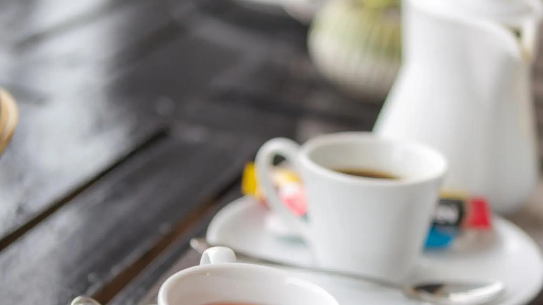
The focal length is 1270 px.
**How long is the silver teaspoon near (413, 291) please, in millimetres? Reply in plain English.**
In real life, the silver teaspoon near (413, 291) is about 143 mm long.

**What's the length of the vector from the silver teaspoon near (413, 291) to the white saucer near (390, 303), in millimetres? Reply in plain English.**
The estimated distance from the white saucer near (390, 303) to the silver teaspoon near (413, 291) is 12 mm.

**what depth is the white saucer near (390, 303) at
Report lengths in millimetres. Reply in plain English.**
The scene depth at the white saucer near (390, 303) is 588 mm.

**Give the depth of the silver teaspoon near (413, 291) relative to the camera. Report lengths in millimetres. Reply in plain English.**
The distance from the camera to the silver teaspoon near (413, 291) is 591 mm.

